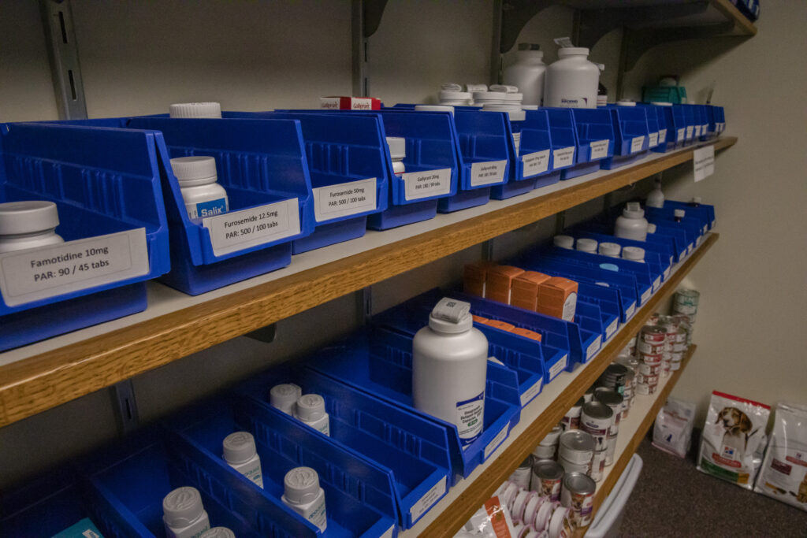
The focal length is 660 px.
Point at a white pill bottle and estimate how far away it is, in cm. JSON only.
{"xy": [451, 369], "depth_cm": 80.2}
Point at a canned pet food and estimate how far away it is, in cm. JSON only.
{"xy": [578, 498], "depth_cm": 123.7}
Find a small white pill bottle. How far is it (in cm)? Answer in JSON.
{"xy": [200, 187], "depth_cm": 57.5}
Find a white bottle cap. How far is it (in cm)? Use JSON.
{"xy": [195, 109], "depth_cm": 69.4}
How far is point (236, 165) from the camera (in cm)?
65.2
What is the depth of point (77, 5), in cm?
72.8
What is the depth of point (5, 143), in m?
0.658
